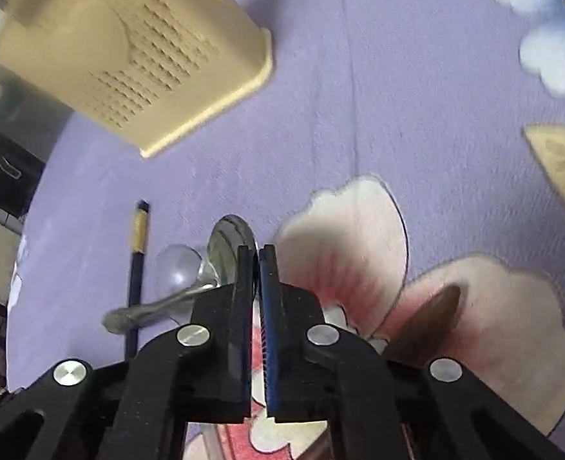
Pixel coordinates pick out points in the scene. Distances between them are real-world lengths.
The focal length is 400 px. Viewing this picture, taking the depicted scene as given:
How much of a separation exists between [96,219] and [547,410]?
1.077 feet

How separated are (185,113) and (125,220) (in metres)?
0.092

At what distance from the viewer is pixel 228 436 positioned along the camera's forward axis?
6.04 inches

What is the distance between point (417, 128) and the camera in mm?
157

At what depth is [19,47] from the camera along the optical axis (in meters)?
0.192

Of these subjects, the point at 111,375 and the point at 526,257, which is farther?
the point at 526,257

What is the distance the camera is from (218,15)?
20.5 cm

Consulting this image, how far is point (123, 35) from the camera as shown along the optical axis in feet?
0.647

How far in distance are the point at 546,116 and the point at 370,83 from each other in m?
0.091

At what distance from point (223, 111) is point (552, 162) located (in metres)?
0.204

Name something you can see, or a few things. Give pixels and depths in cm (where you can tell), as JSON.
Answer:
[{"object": "cream perforated utensil holder", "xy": [124, 50], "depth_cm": 20.8}, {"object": "black chopstick", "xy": [137, 257], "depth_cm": 24.3}, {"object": "clear plastic spoon", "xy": [179, 263]}, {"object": "brown-handled utensil", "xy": [427, 315], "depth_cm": 11.8}, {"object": "metal spoon", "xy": [227, 244]}]

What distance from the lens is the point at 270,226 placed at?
188mm

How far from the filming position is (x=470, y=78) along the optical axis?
5.83 inches

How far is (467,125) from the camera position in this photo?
0.467ft

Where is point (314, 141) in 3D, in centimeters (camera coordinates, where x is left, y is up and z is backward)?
(-1.6, 4.3, -19.2)

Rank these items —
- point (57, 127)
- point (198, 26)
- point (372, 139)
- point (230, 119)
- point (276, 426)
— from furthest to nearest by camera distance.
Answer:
1. point (57, 127)
2. point (230, 119)
3. point (198, 26)
4. point (372, 139)
5. point (276, 426)

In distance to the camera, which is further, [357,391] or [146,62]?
[146,62]

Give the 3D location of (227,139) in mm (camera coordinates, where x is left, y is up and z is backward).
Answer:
(34, 56, -240)
